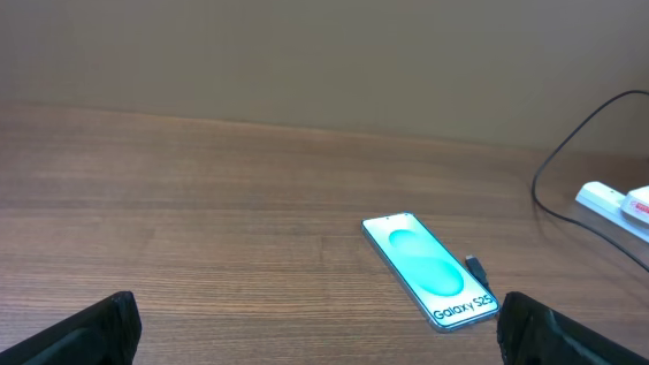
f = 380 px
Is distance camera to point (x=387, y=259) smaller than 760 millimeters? Yes
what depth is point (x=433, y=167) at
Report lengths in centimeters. It's about 56.6 centimeters away.
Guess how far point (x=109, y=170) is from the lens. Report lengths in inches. Roughly 17.0 inches from the viewpoint.
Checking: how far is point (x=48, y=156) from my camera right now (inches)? 17.4 inches.
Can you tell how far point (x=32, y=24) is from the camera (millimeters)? Roughly 497 millimeters.
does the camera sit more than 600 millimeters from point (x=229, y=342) No
